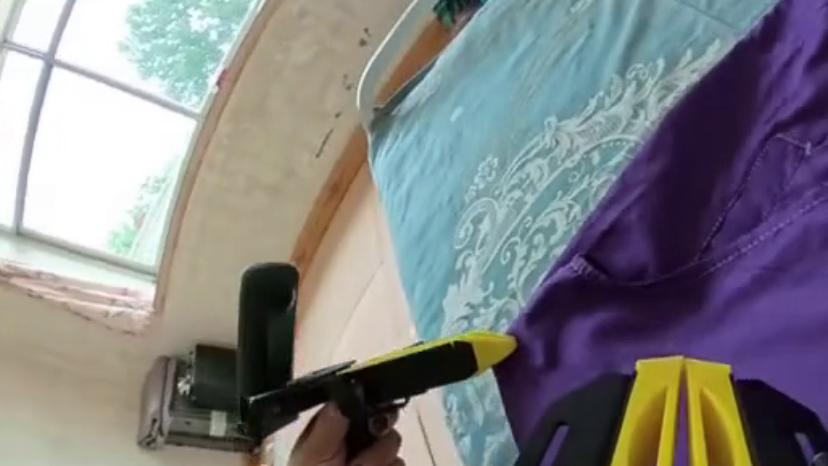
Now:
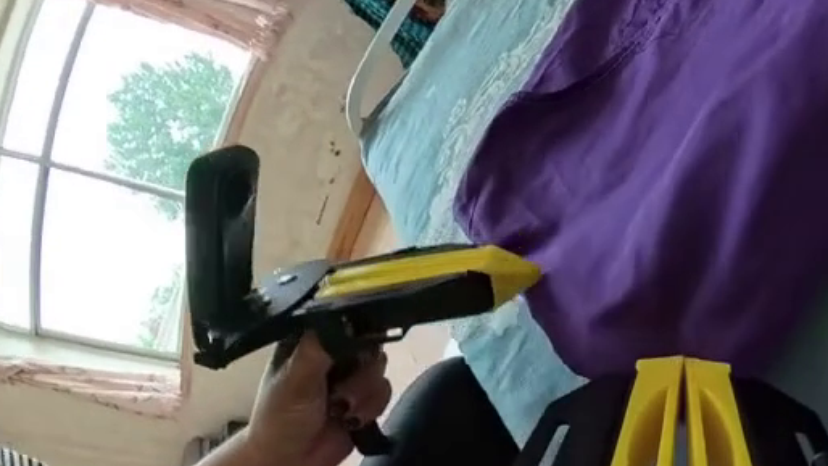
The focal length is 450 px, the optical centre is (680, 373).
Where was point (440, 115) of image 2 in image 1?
[465, 161]
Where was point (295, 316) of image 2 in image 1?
moved
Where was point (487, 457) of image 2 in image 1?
out of view
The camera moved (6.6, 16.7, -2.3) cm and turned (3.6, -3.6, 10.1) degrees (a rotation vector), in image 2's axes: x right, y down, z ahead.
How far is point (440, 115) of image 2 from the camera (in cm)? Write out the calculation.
In image 1: (465, 161)
Lens distortion: too large to triangulate
Depth by eye ≈ 46.9 cm
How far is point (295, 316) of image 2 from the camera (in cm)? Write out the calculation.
In image 1: it moved, so can't triangulate
Depth by eye ≈ 17.1 cm
